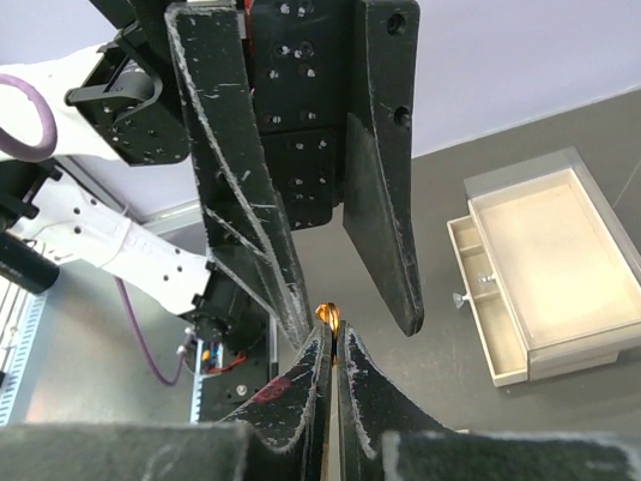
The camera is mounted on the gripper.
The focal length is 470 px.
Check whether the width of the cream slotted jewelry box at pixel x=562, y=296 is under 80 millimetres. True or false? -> false
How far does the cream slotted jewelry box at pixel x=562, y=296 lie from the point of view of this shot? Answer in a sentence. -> The cream slotted jewelry box at pixel x=562, y=296 appears at a camera distance of 20.6 inches.
